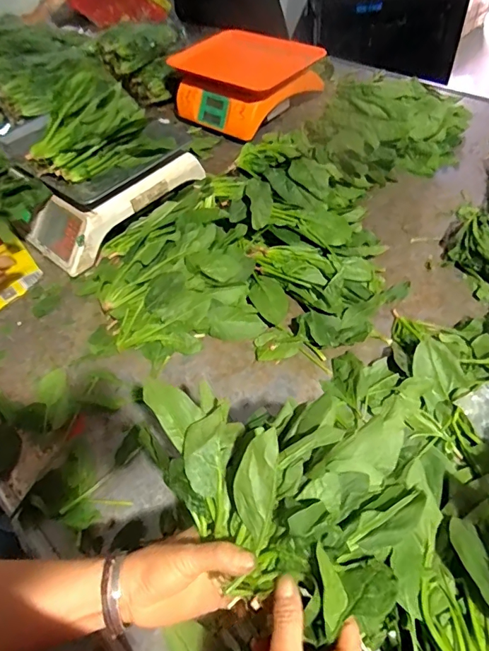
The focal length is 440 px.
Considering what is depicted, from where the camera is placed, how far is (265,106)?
0.94 m

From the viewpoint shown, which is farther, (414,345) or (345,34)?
(345,34)

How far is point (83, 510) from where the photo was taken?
0.49 m

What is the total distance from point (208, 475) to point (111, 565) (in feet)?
0.34

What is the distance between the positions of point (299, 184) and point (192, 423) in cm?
46.1

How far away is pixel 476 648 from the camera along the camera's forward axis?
1.166 feet

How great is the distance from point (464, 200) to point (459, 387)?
0.40m

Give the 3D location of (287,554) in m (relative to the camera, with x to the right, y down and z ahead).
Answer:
(0.031, 0.167, 0.323)

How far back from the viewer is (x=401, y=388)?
1.776ft

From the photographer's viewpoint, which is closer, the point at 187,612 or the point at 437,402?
the point at 187,612

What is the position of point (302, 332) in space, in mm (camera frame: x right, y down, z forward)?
(79, 10, 609)

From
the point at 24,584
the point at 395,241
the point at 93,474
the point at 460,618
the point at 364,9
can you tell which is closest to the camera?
the point at 24,584

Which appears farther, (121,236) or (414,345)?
(121,236)

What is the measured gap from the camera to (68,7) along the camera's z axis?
5.104 ft

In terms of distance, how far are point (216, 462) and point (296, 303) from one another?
13.38 inches

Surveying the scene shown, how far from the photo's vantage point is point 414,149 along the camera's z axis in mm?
856

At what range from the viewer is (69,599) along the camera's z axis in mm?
343

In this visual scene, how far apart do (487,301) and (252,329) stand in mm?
340

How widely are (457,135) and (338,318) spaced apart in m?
0.55

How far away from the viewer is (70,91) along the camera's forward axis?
75.2 centimetres

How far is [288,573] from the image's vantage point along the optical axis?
0.33 metres

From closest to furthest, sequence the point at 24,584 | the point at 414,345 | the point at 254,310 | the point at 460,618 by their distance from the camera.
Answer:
the point at 24,584
the point at 460,618
the point at 414,345
the point at 254,310

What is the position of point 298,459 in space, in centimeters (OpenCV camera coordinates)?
(4.2, 10.3, 34.2)
